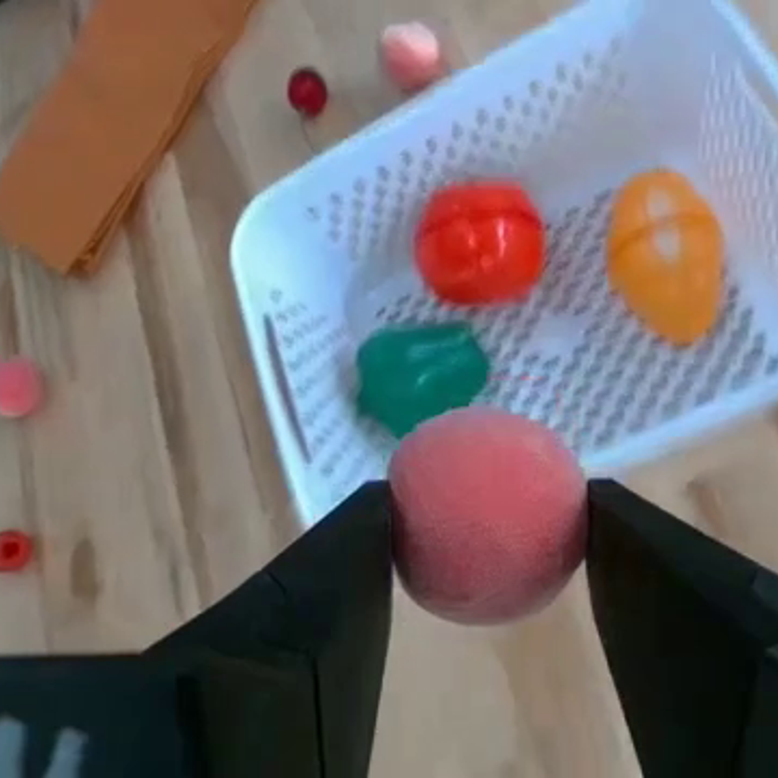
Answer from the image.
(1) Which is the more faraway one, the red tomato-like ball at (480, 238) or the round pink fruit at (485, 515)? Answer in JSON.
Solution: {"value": "red tomato-like ball"}
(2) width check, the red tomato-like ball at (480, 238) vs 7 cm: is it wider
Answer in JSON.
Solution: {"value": false}
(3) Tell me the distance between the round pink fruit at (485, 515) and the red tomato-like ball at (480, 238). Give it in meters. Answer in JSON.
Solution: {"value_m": 0.196}
